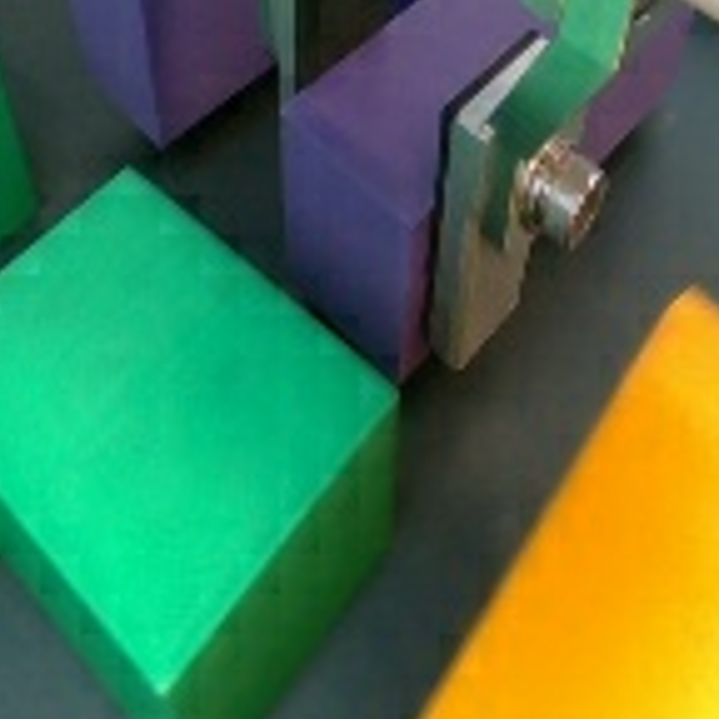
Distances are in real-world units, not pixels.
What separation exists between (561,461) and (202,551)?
73 mm

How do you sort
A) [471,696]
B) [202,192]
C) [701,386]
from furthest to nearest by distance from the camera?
1. [202,192]
2. [701,386]
3. [471,696]

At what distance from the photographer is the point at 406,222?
12.6 cm

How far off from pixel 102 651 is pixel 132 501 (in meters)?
0.02

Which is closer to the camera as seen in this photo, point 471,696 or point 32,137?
point 471,696

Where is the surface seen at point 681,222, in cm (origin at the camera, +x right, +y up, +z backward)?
(7.2, 2.3, -17.7)

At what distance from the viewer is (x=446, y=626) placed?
12.6 cm

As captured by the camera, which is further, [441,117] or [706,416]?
[441,117]

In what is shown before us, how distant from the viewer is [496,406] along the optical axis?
149mm

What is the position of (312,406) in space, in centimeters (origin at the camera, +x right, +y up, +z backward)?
(-0.7, -0.5, -11.0)

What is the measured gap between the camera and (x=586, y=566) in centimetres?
9.0

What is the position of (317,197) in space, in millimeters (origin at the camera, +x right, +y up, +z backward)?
(-8, 22, -143)

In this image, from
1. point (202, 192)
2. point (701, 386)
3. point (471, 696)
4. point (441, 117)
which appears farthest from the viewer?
point (202, 192)

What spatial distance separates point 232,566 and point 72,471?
25 mm

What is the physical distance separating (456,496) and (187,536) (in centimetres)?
5.6

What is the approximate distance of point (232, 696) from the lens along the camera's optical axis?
0.343ft

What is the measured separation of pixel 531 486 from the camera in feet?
0.46

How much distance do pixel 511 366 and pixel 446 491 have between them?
0.03m

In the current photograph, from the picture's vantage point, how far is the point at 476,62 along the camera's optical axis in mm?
142

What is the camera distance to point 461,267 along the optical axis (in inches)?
5.04

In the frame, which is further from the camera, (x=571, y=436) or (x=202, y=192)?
(x=202, y=192)

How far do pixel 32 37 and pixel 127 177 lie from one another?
99 mm

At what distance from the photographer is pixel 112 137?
19.0 cm
